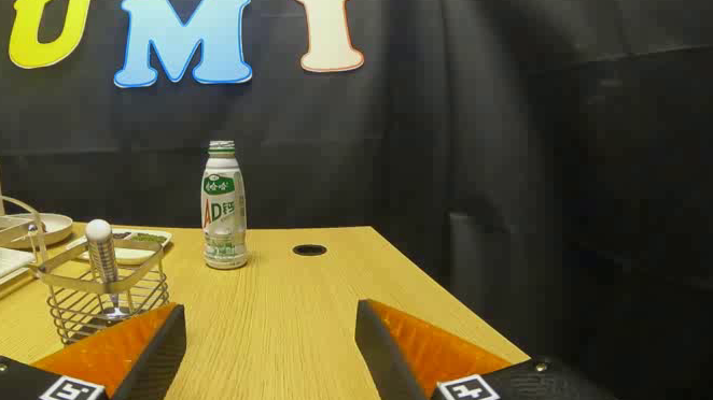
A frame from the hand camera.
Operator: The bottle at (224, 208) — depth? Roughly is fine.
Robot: about 17 inches
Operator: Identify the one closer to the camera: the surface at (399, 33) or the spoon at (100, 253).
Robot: the spoon at (100, 253)
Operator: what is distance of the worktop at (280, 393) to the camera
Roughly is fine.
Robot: about 8 inches
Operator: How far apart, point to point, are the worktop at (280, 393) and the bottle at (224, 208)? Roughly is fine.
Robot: about 12 inches
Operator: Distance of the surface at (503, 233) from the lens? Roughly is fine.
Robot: about 30 inches
